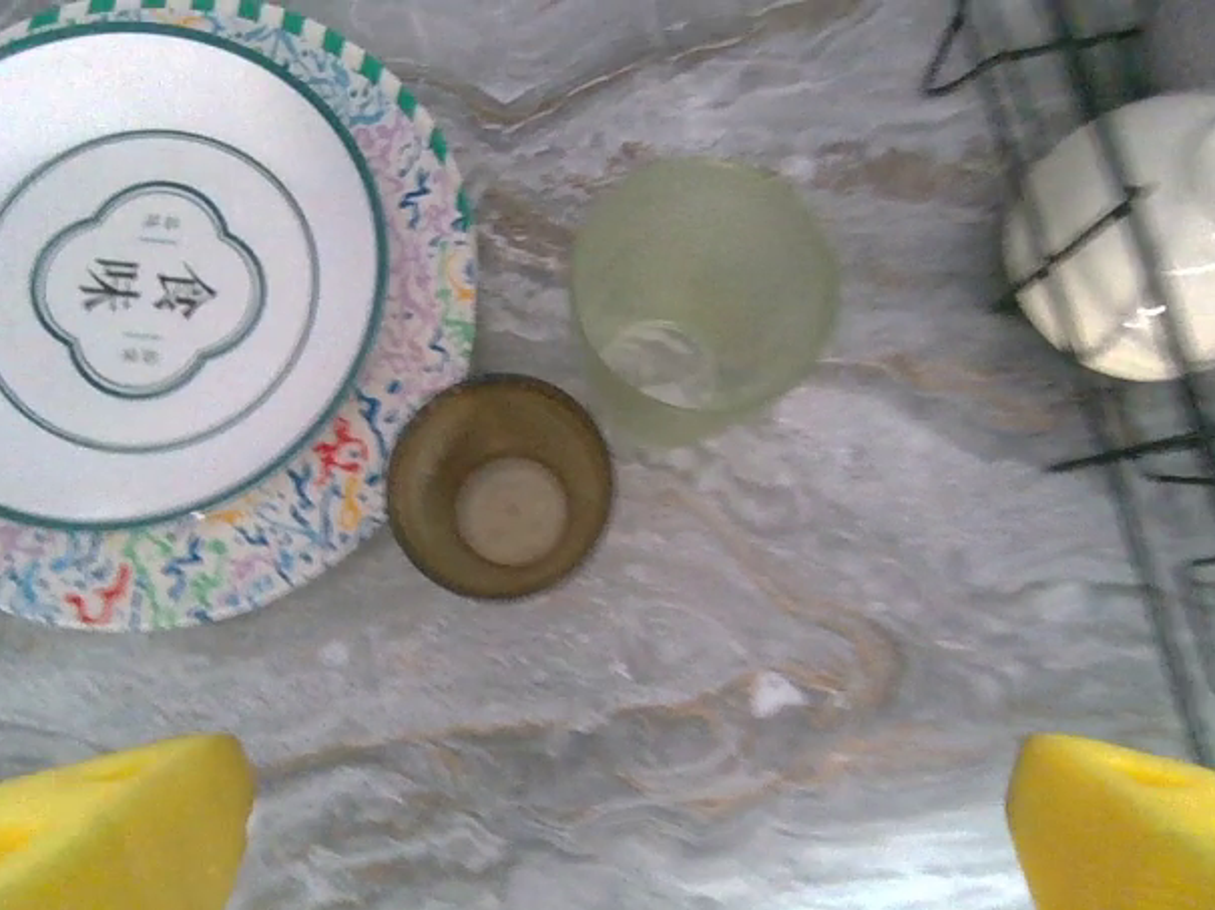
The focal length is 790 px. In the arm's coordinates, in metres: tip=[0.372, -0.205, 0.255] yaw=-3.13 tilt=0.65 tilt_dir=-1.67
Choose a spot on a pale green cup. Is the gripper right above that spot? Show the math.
Pale green cup: pixel (703, 298)
Where the gripper would land: (581, 683)
Error right in the picture ≈ 0.031 m
Error up in the picture ≈ 0.114 m
Picture right, in the arm's axes = (cos(yaw), sin(yaw)) = (cos(-3.13), sin(-3.13)) = (-1.000, -0.012)
Picture up, in the arm's axes = (-sin(yaw), cos(yaw)) = (0.012, -1.000)
Move = error right × picture right + error up × picture up = 0.031 × (-1.000, -0.012) + 0.114 × (0.012, -1.000) = (-0.030, -0.114) m
New position = tip + move = (0.372, -0.205) + (-0.030, -0.114) = (0.342, -0.319) m
Length of the move = √((-0.030)² + (-0.114)²) = 0.118 m
Lined up (within 0.02 m)? 0.118 ≥ 0.02, so no
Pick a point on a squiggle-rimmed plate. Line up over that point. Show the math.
Squiggle-rimmed plate: pixel (396, 358)
Where the gripper would land: (581, 683)
Error right in the picture ≈ -0.077 m
Error up in the picture ≈ 0.129 m
Picture right, in the arm's axes = (cos(yaw), sin(yaw)) = (cos(-3.13), sin(-3.13)) = (-1.000, -0.012)
Picture up, in the arm's axes = (-sin(yaw), cos(yaw)) = (0.012, -1.000)
Move = error right × picture right + error up × picture up = -0.077 × (-1.000, -0.012) + 0.129 × (0.012, -1.000) = (0.079, -0.128) m
New position = tip + move = (0.372, -0.205) + (0.079, -0.128) = (0.451, -0.333) m
Length of the move = √(0.079² + (-0.128)²) = 0.150 m
Lined up to begin with (within 0.02 m)? 0.150 ≥ 0.02, so no
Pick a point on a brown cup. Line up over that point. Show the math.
Brown cup: pixel (501, 489)
Where the gripper would land: (581, 683)
Error right in the picture ≈ -0.034 m
Error up in the picture ≈ 0.078 m
Picture right, in the arm's axes = (cos(yaw), sin(yaw)) = (cos(-3.13), sin(-3.13)) = (-1.000, -0.012)
Picture up, in the arm's axes = (-sin(yaw), cos(yaw)) = (0.012, -1.000)
Move = error right × picture right + error up × picture up = -0.034 × (-1.000, -0.012) + 0.078 × (0.012, -1.000) = (0.035, -0.078) m
New position = tip + move = (0.372, -0.205) + (0.035, -0.078) = (0.407, -0.283) m
Length of the move = √(0.035² + (-0.078)²) = 0.085 m
Lined up to begin with (within 0.02 m)? 0.085 ≥ 0.02, so no
